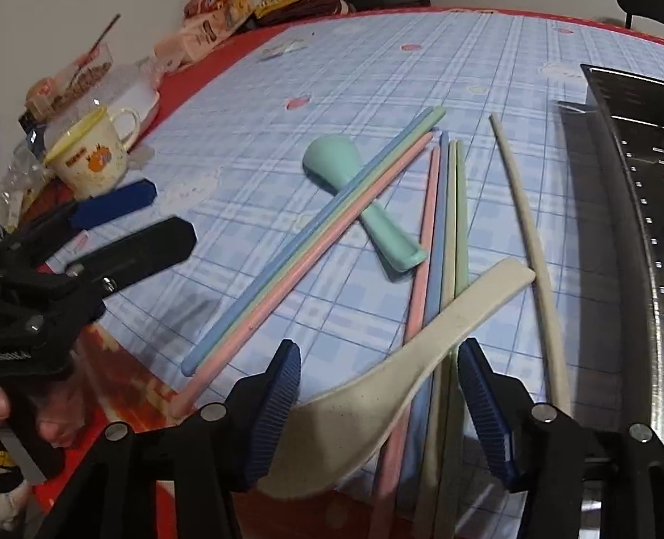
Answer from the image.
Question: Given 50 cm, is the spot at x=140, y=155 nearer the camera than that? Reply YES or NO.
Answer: YES.

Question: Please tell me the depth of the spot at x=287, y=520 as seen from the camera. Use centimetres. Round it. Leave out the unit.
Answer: 12

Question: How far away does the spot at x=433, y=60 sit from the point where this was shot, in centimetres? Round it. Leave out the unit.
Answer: 31

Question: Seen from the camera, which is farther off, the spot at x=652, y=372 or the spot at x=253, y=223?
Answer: spot at x=253, y=223

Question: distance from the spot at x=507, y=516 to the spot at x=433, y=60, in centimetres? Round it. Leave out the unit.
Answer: 39

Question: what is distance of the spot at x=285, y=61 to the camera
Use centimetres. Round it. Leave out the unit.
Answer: 42

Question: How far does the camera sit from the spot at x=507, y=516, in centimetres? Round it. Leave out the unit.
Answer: 9

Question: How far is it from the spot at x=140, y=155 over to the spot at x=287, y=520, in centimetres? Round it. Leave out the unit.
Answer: 40

